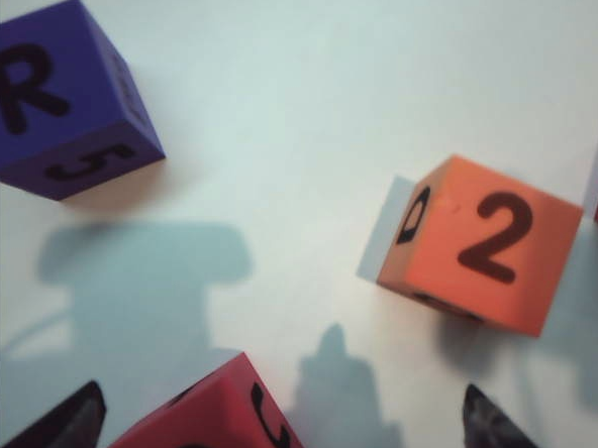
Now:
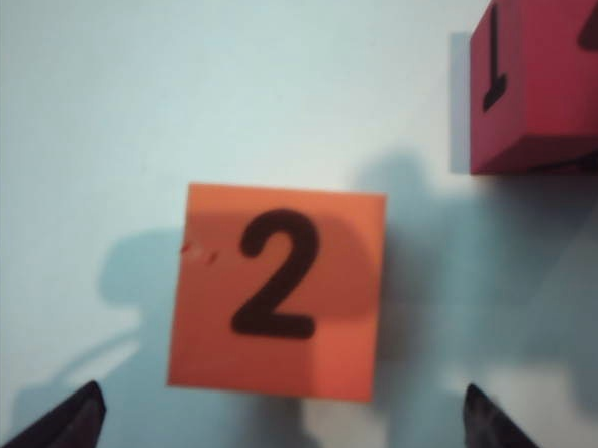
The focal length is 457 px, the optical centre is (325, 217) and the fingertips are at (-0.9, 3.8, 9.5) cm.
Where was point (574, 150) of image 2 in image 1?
out of view
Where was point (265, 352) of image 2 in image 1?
[476, 283]
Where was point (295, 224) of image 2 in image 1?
[518, 206]
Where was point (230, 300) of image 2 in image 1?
[462, 240]
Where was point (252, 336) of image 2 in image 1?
[470, 269]
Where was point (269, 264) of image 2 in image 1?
[494, 226]
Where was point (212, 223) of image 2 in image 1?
[462, 185]
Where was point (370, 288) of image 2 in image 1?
[559, 264]
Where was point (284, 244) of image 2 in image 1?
[507, 217]
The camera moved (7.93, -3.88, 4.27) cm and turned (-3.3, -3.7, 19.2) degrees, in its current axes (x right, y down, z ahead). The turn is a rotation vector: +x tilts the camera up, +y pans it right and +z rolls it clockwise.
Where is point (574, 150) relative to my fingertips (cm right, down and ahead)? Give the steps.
In image 1: out of view, so can't triangulate
Depth by eye ≈ 12.7 cm
Right of the camera = (x − centre x) × depth ÷ focal length = (574 − 325) × 12.7 ÷ 457 = 6.9 cm
Down from the camera = (y − centre y) × depth ÷ focal length = (150 − 217) × 12.7 ÷ 457 = -1.9 cm
Offset = (right, down, depth) − fingertips = (6.9, -1.9, 12.7) − (-0.9, 3.8, 9.5) = (7.8, -5.7, 3.2) cm
If I closed now, would that point be between the fingertips? no
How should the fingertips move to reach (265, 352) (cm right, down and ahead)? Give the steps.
In image 1: (476, 283)
Lens distortion: small
Corrected for the turn = (476, 283) rotated by (3.3, 3.7, -19.2) degrees = (518, 199)
Shift in x = 518 − 265 = 253 px
Pixels from centre = 518 − 325 = 193 px
Depth = (focal length × move right − pixels from centre × move ahead) ÷ shift = (457 × 7.93 − 193 × 4.27) ÷ 253 = (3624.01 − 824.11) ÷ 253 = 2799.9 ÷ 253 = 11.1 cm
Right of the camera = (x − centre x) × depth ÷ focal length = (265 − 325) × 11.1 ÷ 457 = -1.5 cm
Down from the camera = (y − centre y) × depth ÷ focal length = (352 − 217) × 11.1 ÷ 457 = 3.3 cm
Offset = (right, down, depth) − fingertips = (-1.5, 3.3, 11.1) − (-0.9, 3.8, 9.5) = (-0.6, -0.5, 1.6) cm
If I closed now, would that point be between the fingertips? no
